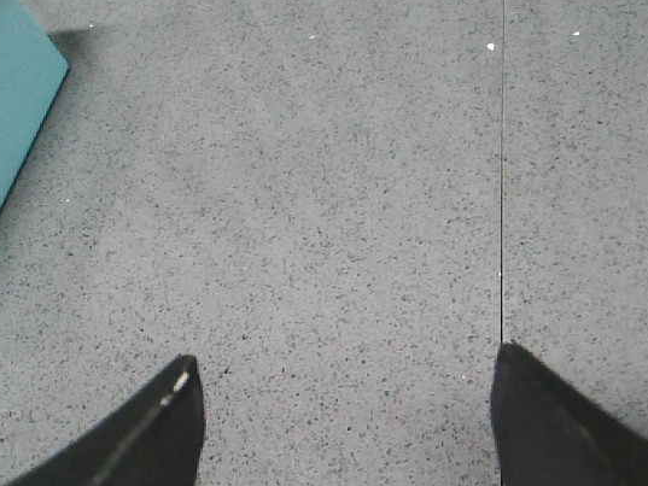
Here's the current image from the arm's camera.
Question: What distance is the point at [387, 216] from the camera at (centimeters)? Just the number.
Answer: 39

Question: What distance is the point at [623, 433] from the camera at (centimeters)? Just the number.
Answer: 8

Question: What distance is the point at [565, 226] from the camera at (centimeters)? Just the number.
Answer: 35

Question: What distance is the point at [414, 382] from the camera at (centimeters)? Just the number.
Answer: 33

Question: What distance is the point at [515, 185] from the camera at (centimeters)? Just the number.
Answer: 37

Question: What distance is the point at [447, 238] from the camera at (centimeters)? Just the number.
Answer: 37

